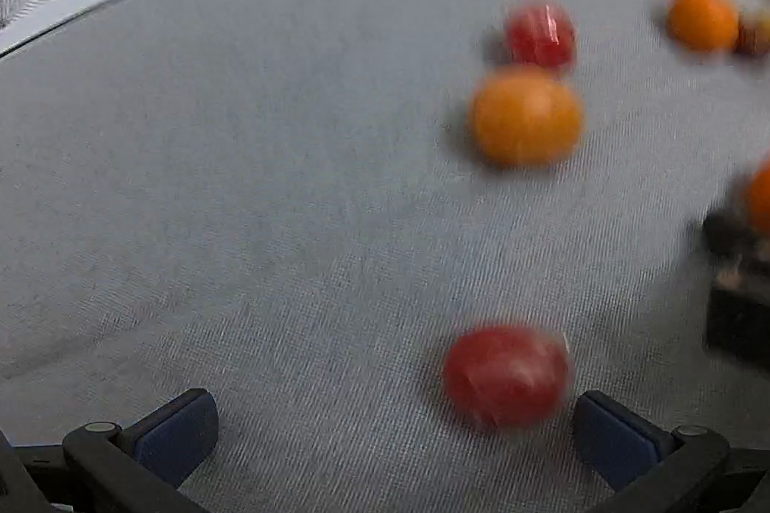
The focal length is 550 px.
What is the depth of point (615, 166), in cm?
18.9
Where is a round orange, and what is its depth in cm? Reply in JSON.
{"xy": [703, 18], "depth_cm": 21.4}
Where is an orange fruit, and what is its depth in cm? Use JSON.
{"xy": [527, 118], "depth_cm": 17.4}
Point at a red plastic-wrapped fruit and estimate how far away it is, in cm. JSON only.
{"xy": [503, 374], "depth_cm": 13.2}
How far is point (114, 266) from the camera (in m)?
0.17
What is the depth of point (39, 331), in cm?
16.1
